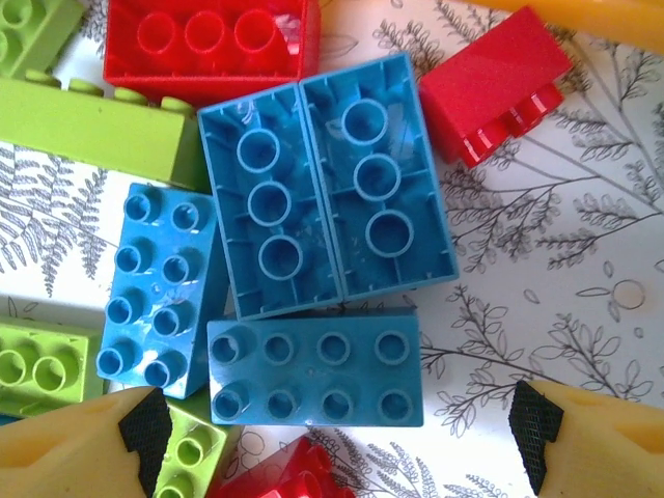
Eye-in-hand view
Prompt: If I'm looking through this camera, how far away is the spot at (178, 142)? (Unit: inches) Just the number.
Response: 4.4

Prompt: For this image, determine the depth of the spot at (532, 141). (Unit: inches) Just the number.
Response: 5.0

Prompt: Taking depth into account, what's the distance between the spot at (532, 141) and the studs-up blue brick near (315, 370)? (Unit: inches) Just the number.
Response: 3.8

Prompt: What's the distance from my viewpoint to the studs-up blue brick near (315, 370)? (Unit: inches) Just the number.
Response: 4.6

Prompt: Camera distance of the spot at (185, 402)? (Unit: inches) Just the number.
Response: 5.0

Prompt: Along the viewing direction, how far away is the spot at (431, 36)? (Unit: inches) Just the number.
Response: 5.2

